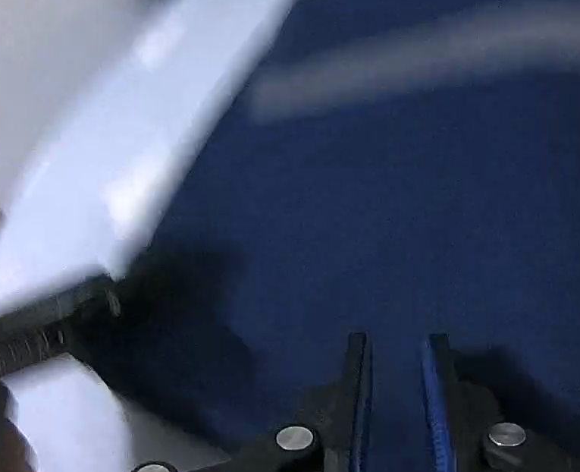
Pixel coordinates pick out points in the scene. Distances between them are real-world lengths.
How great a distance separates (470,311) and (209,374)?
0.114 metres

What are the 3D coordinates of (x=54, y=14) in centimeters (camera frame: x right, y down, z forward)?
(-47.6, -41.0, 74.6)

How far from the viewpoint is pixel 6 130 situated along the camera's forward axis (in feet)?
2.323

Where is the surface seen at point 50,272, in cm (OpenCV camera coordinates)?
(-24.7, 3.7, 43.1)

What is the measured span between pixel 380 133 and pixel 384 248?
0.187 feet

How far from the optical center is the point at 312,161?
0.721 ft

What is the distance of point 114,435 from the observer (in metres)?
0.255

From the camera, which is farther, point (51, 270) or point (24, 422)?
point (51, 270)

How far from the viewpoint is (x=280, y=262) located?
0.665ft

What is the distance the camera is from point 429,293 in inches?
5.98

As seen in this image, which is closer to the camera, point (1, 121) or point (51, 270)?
point (51, 270)

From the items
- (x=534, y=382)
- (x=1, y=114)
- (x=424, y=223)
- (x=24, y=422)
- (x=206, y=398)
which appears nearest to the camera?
(x=534, y=382)

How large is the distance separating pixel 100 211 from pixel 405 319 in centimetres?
35.8

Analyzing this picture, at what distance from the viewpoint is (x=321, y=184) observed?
209 millimetres

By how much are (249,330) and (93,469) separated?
168 millimetres

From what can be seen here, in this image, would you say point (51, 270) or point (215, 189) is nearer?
point (215, 189)

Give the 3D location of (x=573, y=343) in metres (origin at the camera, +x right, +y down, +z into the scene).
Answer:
(0.079, 0.031, 0.112)

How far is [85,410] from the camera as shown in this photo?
11.22 inches

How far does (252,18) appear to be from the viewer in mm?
491

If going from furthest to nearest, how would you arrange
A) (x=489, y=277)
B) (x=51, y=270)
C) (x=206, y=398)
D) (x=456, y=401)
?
(x=51, y=270) → (x=206, y=398) → (x=489, y=277) → (x=456, y=401)

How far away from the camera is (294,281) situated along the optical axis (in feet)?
0.631

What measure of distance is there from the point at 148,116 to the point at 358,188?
370 mm

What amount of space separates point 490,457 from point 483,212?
101 mm
